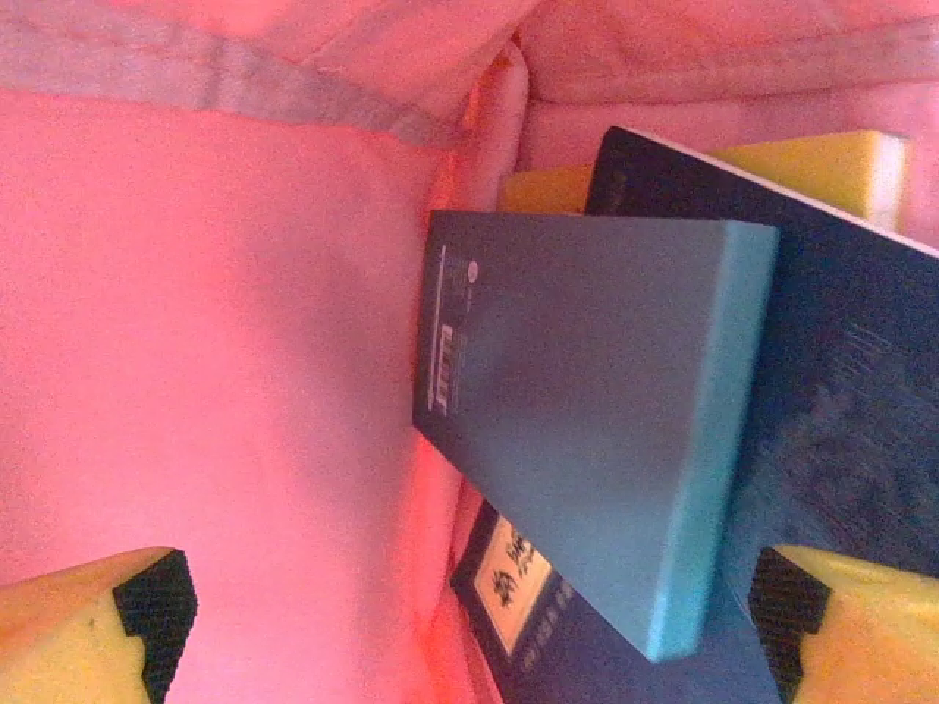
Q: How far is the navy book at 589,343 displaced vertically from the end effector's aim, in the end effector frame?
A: up 0.5 in
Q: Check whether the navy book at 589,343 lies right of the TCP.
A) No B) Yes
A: B
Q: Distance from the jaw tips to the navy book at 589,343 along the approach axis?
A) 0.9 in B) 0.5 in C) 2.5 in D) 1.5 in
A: C
